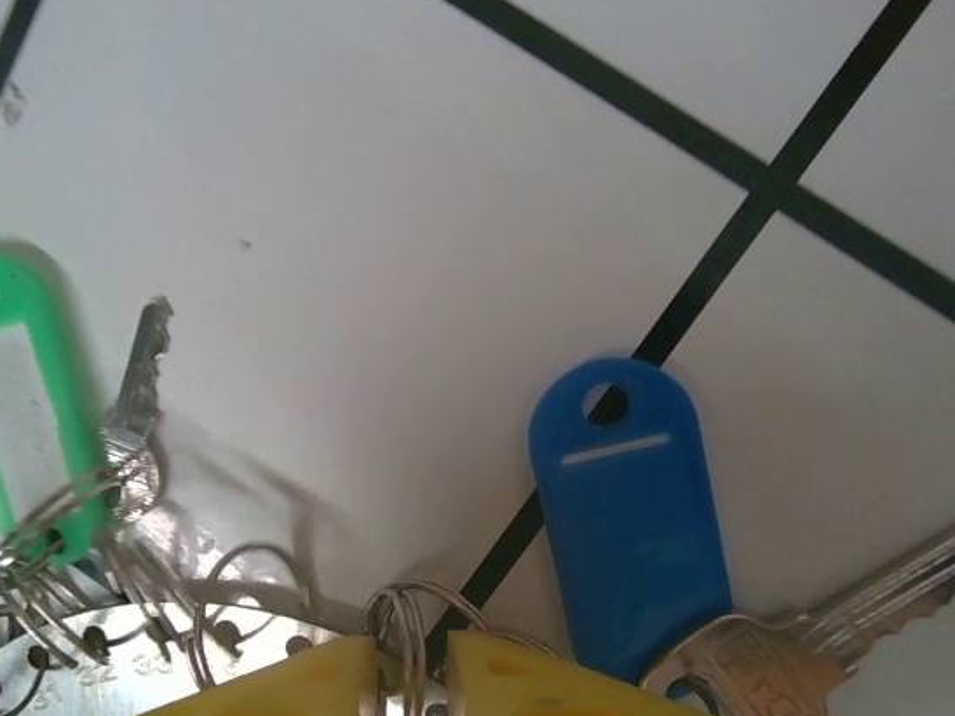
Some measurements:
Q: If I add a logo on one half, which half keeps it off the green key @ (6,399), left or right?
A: right
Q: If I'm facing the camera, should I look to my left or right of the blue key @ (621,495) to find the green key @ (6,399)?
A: right
